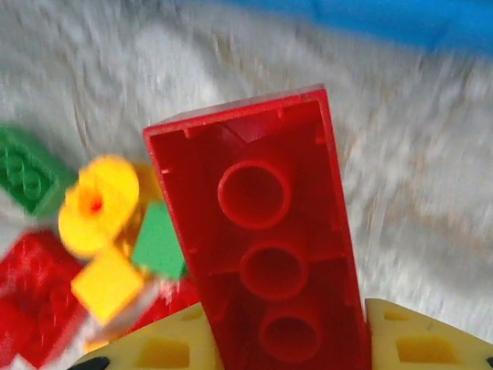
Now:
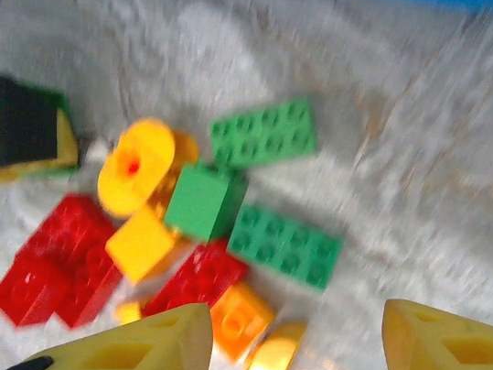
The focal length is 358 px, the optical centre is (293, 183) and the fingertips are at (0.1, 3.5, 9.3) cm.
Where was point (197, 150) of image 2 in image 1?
[161, 183]
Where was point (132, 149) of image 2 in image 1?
[93, 188]
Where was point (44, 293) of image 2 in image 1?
[7, 336]
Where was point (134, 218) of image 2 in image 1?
[100, 257]
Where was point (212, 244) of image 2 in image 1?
[183, 281]
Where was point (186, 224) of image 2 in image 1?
[154, 263]
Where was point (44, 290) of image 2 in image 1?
[7, 333]
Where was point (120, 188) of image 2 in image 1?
[83, 227]
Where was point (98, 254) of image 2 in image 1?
[62, 292]
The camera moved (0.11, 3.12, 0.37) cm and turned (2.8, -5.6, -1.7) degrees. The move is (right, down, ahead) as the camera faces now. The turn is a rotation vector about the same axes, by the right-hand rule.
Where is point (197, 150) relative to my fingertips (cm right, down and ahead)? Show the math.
Match in image 1: (161, 183)
Lens distortion: small
With the camera's turn undone = (161, 183) rotated by (-2.8, 5.6, 1.7) degrees = (199, 197)
Shift in y = 197 - 150 = 47 px
Pixels from centre = 197 - 183 = 14 px
Depth = (focal length * move down - pixels from centre * move ahead) / shift = (358 * 3.12 - 14 * 0.37) / 47 = (1116.96 - 5.18) / 47 = 1111.78 / 47 = 23.7 cm
Right of the camera = (x - centre x) * depth / focal length = (197 - 293) * 23.7 / 358 = -6.4 cm
Down from the camera = (y - centre y) * depth / focal length = (150 - 183) * 23.7 / 358 = -2.2 cm
From the fingertips = (right, down, depth) - fingertips = (-6.4, -2.2, 23.7) - (0.1, 3.5, 9.3) = (-6.5, -5.7, 14.4) cm
Between the fingers? no
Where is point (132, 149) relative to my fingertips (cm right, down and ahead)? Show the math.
Match in image 1: (93, 188)
Lens distortion: small
With the camera's turn undone = (93, 188) rotated by (-2.8, 5.6, 1.7) degrees = (136, 200)
Shift in y = 200 - 149 = 51 px
Pixels from centre = 200 - 183 = 17 px
Depth = (focal length * move down - pixels from centre * move ahead) / shift = (358 * 3.12 - 17 * 0.37) / 51 = (1116.96 - 6.29) / 51 = 1110.67 / 51 = 21.8 cm
Right of the camera = (x - centre x) * depth / focal length = (132 - 293) * 21.8 / 358 = -9.8 cm
Down from the camera = (y - centre y) * depth / focal length = (149 - 183) * 21.8 / 358 = -2.1 cm
From the fingertips = (right, down, depth) - fingertips = (-9.8, -2.1, 21.8) - (0.1, 3.5, 9.3) = (-9.9, -5.6, 12.5) cm
Between the fingers? no
